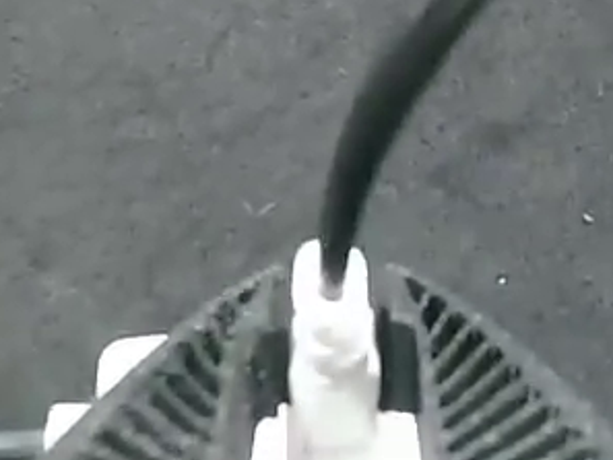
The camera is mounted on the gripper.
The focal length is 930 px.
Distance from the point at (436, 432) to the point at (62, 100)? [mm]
135 mm
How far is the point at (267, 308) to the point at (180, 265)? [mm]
71 mm
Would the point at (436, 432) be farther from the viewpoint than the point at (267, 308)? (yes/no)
no
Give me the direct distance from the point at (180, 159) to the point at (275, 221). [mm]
25 mm
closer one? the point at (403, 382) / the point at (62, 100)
the point at (403, 382)
